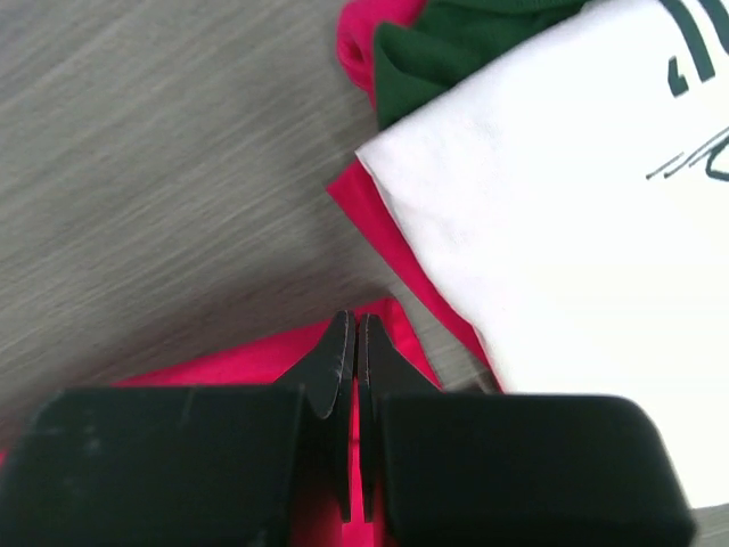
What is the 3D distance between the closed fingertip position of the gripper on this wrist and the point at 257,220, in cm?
8.7

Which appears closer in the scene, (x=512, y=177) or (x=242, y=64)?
(x=512, y=177)

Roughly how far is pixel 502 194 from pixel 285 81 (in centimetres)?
11.2

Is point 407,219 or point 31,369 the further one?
point 31,369

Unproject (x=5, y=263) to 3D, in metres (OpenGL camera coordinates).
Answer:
(-0.184, 0.005, -0.225)

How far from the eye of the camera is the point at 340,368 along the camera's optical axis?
0.096m

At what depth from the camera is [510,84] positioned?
13.1 cm

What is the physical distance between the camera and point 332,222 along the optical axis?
8.08 inches

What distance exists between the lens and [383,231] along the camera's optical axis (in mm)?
194

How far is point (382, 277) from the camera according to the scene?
209 millimetres

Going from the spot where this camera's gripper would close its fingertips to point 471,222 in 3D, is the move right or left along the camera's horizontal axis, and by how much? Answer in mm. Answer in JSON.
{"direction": "right", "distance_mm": 36}

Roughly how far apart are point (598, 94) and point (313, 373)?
4.41 inches

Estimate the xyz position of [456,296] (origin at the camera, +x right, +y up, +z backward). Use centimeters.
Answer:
(2.9, -0.8, -14.6)

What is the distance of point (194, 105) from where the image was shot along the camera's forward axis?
0.198 meters

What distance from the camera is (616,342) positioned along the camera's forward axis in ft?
0.468

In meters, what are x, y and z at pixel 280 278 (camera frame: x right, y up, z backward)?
(-0.041, -0.003, -0.214)

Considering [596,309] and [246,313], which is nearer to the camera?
[596,309]

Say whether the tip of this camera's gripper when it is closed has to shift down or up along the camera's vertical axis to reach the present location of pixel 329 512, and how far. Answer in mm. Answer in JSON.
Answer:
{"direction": "down", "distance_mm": 20}

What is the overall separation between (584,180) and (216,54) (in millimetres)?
158

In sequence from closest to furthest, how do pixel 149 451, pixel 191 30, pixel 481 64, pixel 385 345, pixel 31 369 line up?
pixel 149 451 → pixel 385 345 → pixel 481 64 → pixel 191 30 → pixel 31 369

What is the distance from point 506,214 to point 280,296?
0.119 metres

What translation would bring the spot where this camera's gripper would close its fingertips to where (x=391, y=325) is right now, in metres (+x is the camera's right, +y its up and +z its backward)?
(0.014, -0.006, -0.052)

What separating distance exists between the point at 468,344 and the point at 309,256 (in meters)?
0.085

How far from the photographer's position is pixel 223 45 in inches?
7.50

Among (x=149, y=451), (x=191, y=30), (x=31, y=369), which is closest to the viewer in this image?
(x=149, y=451)

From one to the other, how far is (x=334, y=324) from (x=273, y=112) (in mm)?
111

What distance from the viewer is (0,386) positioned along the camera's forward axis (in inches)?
9.57
